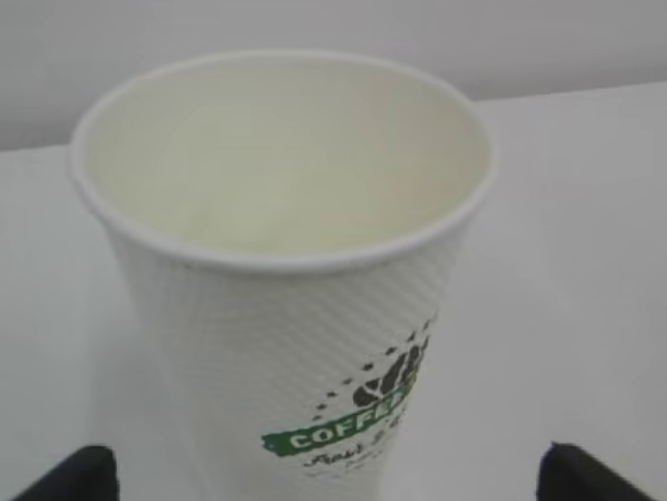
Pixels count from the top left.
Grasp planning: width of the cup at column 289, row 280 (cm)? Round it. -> Roughly 7 cm.
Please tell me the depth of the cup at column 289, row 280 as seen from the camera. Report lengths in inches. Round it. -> Somewhere near 4 in.
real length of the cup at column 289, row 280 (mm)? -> Maybe 101 mm.
